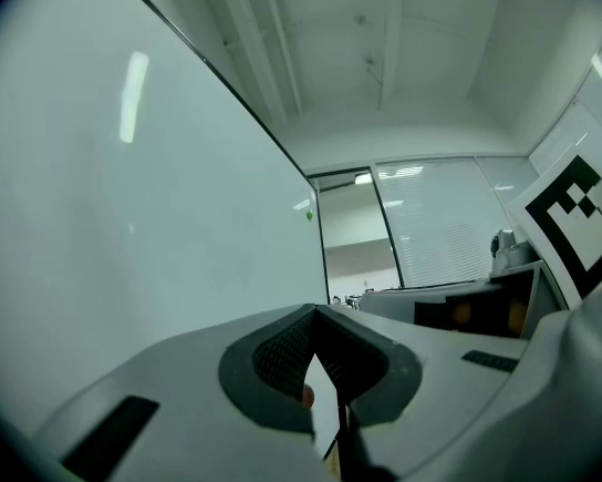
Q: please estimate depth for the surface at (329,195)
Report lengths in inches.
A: 127.4 in.
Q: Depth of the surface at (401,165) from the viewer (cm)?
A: 128.5 cm.
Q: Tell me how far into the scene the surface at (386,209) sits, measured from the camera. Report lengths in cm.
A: 121.6 cm.
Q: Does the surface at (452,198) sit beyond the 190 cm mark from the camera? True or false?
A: False.
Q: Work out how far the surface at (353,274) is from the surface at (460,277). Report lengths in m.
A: 2.129 m.
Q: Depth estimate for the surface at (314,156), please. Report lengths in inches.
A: 58.3 in.
